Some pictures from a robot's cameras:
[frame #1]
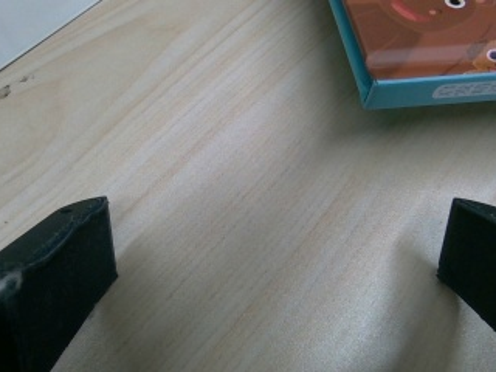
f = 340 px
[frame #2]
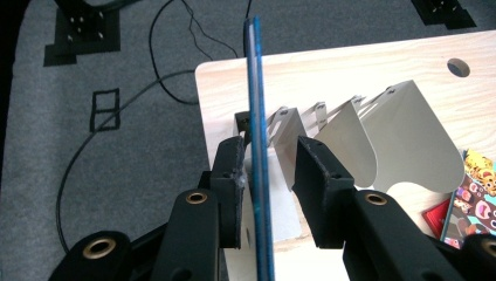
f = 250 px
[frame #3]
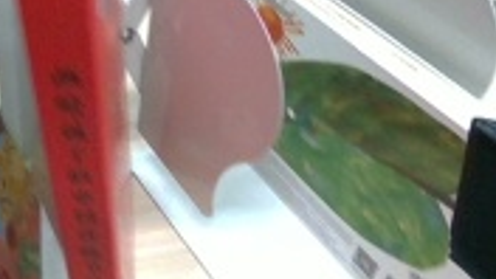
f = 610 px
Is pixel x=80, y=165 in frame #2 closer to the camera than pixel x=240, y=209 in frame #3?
no
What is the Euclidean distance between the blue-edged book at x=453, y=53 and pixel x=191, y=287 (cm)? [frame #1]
9.3
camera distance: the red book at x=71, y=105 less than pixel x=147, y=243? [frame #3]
yes
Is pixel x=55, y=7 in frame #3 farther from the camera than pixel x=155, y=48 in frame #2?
no
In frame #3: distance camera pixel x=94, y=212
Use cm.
11.6
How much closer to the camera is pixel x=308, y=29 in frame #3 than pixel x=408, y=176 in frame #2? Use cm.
5.0
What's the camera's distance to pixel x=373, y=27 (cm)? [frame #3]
28.8
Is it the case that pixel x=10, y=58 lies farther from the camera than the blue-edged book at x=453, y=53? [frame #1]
yes
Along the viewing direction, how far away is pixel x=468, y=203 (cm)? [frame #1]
7.7
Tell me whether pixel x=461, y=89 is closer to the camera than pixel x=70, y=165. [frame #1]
yes
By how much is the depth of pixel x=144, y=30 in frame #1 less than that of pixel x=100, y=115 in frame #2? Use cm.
94.8
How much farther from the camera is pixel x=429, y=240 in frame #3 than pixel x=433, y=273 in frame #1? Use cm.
19.3
